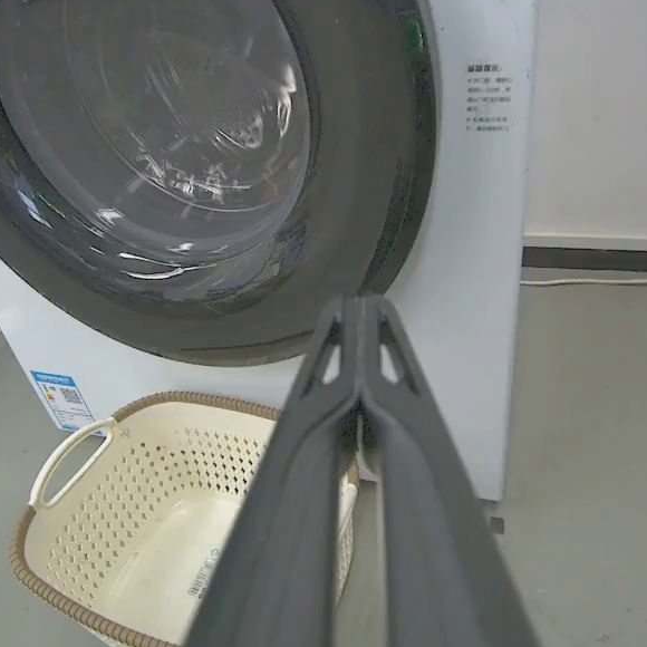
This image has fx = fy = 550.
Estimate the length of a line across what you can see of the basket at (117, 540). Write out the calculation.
Actual size ~ 24.9 cm
Opposite edges: (83, 625), (180, 391)
Size in pixels = sqrt((180 - 83)**2 + (625 - 391)**2) = 253 px
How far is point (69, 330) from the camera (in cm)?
63.9
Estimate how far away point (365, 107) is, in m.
0.366
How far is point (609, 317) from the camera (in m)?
0.896
